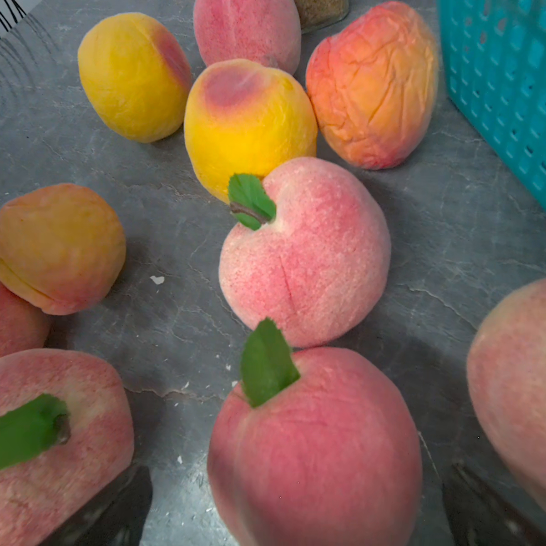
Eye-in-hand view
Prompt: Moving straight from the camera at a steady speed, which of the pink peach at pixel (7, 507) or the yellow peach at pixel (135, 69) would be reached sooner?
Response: the pink peach

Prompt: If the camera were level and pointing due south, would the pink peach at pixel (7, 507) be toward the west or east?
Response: east

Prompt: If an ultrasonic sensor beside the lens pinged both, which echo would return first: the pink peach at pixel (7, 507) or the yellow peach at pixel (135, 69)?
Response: the pink peach

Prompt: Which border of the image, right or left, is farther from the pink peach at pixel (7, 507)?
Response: right

